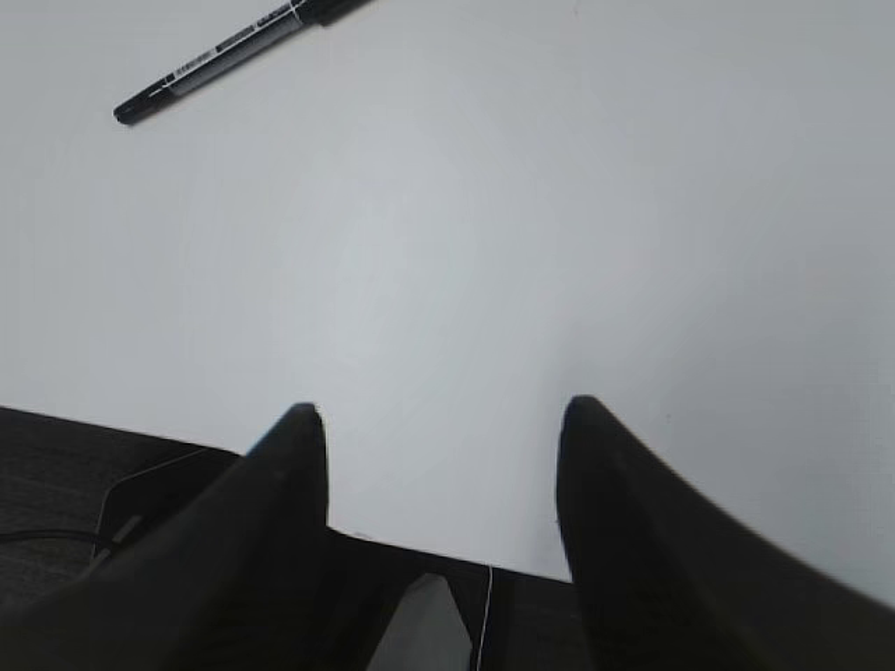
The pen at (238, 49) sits 22.9 centimetres from the gripper's fingertips.
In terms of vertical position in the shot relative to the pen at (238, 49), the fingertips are further down.
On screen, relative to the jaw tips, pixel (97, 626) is lower.
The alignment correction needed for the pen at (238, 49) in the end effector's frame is 8.1 centimetres left and 5.3 centimetres up.
